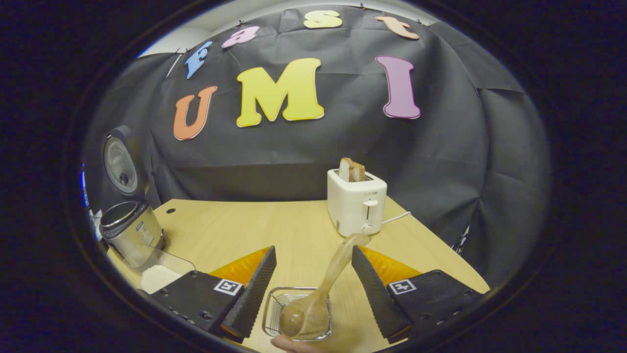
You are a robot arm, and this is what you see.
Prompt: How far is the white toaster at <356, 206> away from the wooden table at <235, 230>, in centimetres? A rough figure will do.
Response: Approximately 36 centimetres

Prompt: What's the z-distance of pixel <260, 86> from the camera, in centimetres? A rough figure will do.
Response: Approximately 48 centimetres

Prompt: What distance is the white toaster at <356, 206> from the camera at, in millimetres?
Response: Approximately 357 millimetres

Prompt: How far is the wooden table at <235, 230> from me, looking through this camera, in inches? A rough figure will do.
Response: Approximately 18 inches

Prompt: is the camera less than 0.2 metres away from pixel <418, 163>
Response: Nope

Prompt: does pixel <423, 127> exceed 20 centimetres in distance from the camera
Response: Yep

